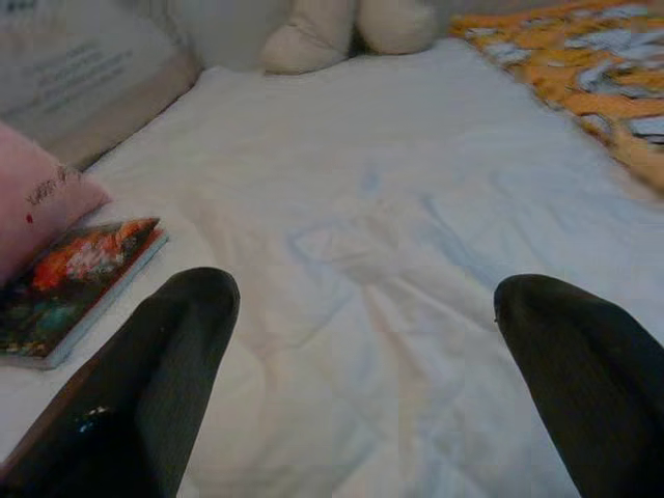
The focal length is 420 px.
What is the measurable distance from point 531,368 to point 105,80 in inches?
39.70

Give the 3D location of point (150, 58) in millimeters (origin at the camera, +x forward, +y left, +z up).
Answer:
(1028, 452, 467)

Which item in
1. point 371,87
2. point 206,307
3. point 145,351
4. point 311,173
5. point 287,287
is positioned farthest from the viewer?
point 371,87

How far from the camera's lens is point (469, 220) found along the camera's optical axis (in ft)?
1.476

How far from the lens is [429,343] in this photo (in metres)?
0.326

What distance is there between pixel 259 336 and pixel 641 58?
33.10 inches

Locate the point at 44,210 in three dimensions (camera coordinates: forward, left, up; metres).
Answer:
(0.503, 0.349, 0.047)

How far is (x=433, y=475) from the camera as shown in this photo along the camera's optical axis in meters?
0.275

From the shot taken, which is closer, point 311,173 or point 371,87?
point 311,173

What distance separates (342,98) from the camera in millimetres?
883

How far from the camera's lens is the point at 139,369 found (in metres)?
0.061

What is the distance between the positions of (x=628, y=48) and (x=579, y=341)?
3.272 ft

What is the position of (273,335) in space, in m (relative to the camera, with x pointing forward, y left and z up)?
(0.359, 0.053, -0.073)

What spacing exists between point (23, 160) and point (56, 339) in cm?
25.3

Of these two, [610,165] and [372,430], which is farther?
[610,165]

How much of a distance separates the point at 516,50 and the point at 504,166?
555mm

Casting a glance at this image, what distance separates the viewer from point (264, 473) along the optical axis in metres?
0.291

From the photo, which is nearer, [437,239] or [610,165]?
[437,239]

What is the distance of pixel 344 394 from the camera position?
0.312 meters

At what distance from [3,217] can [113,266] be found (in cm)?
12.7

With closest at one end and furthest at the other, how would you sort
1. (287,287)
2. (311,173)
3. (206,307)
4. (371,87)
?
(206,307), (287,287), (311,173), (371,87)

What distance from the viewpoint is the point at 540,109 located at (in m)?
0.670

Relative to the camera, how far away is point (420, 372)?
31.3 cm
